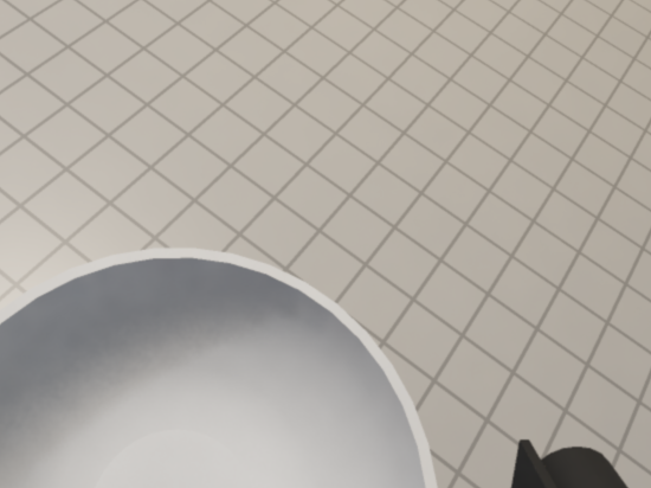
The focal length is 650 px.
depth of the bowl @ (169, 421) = 197 millimetres.
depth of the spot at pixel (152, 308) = 186 millimetres.
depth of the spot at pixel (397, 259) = 249 millimetres.
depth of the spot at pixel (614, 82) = 328 millimetres.
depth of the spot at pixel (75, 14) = 271 millimetres.
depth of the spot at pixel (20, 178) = 229 millimetres.
